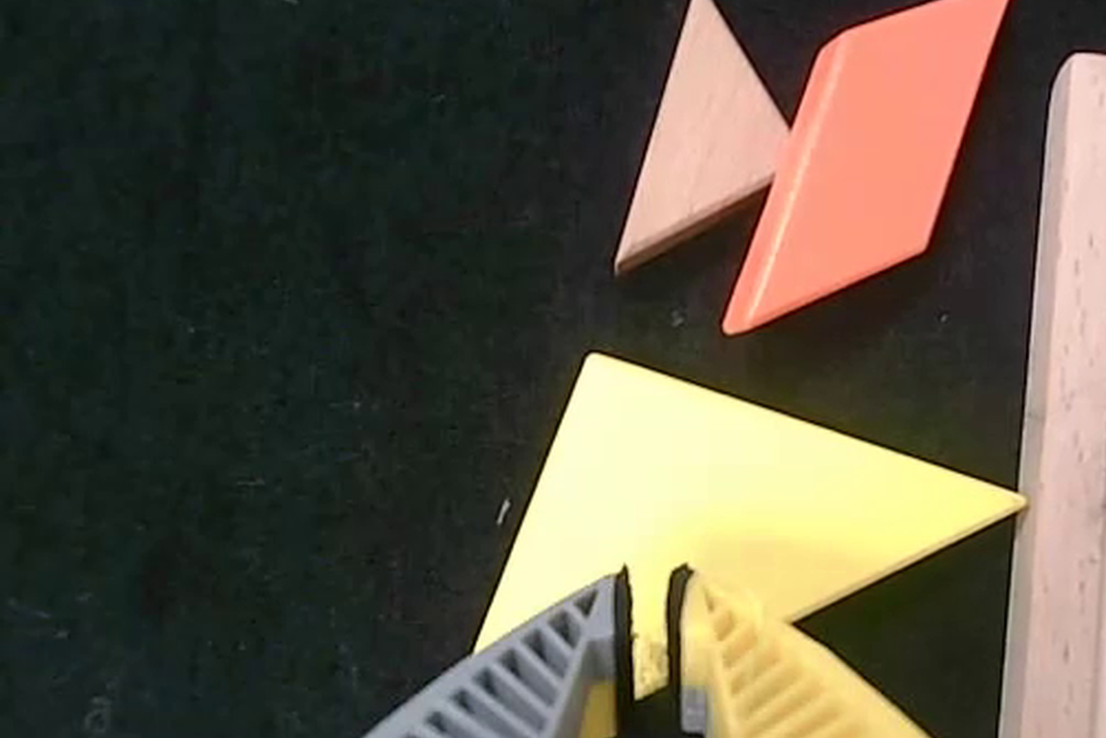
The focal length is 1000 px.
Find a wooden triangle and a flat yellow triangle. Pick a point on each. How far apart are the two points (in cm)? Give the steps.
Wooden triangle: pixel (701, 133), depth: about 15.5 cm
Flat yellow triangle: pixel (728, 498), depth: about 14.0 cm
Difference in the image plane: about 5.6 cm
Depth difference = 15.5 - 14.0 = 1.5 cm
Straight-line distance = sqrt(difference in the image plane^2 + depth difference^2) = sqrt(5.6^2 + 1.5^2) = 5.8 cm
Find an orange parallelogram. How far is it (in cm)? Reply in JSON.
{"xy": [871, 146], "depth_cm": 14.9}
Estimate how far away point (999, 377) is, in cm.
15.6
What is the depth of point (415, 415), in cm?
15.4
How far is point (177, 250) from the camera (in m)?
0.159
